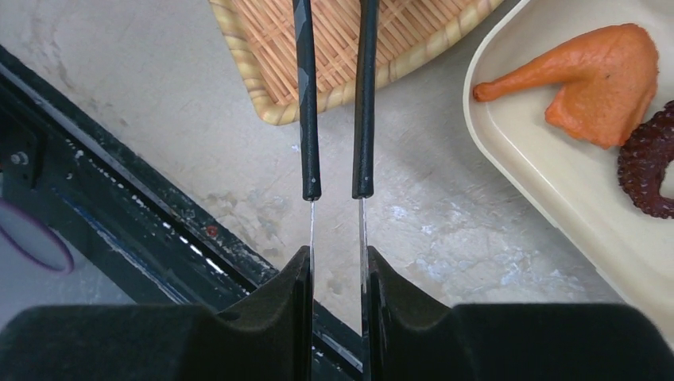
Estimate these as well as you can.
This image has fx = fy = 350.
For this image, determine the depth of pixel 273,47. Estimated at 7.5 in.
For this image, determine the depth of pixel 373,363. Estimated at 3.8 in.
For this image, determine the depth of pixel 261,178. Estimated at 10.0 in.
